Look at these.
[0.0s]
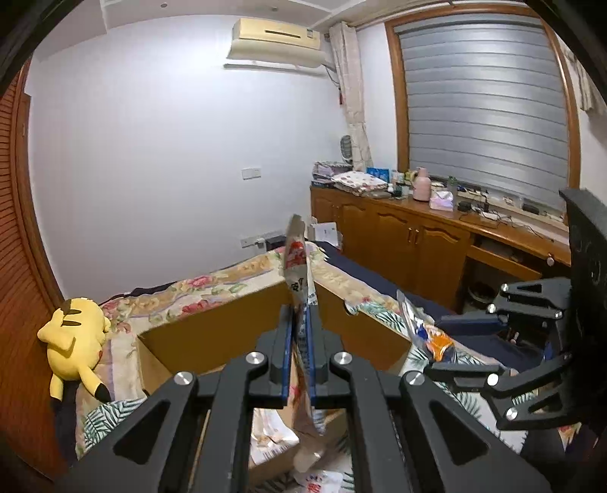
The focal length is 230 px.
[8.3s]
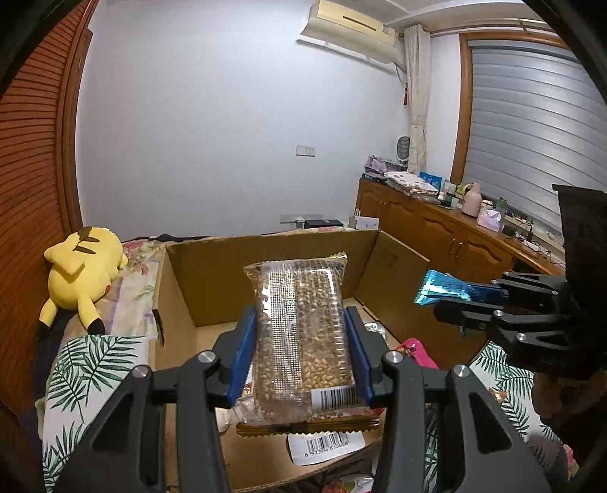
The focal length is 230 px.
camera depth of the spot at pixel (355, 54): 1.51 m.
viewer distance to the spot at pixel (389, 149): 2.09 m.
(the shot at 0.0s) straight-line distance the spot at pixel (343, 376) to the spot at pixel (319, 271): 1.13 m.
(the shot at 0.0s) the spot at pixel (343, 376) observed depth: 0.07 m.
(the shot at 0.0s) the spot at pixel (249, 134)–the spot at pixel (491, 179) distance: 1.92 m.
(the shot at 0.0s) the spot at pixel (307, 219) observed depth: 2.37 m.
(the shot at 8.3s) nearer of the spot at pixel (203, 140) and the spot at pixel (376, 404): The spot at pixel (376, 404).
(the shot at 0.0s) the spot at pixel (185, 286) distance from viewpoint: 1.09 m.
